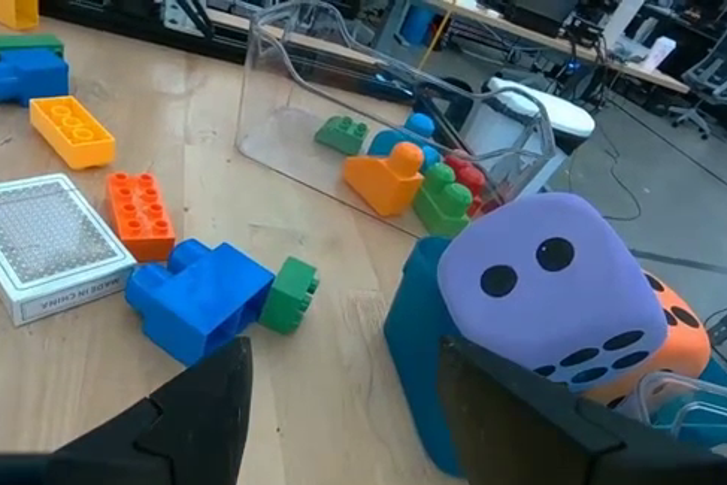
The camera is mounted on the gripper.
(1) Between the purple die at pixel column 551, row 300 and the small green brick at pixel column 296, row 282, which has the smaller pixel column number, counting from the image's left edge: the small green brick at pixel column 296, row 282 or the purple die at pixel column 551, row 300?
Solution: the small green brick
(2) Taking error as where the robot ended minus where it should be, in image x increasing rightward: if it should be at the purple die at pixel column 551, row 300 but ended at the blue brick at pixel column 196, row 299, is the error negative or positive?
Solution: negative
